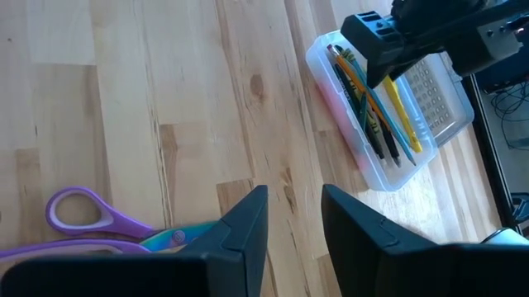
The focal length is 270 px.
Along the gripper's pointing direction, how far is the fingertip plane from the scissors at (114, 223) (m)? approximately 0.082 metres
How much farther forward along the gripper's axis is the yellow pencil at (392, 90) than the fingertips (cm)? approximately 28.2 centimetres
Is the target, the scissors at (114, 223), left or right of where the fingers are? left
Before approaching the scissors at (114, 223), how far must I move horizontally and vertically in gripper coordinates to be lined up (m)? left: 0.135 metres; down: 0.074 metres
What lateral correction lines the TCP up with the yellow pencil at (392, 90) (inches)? right: 6.3 inches
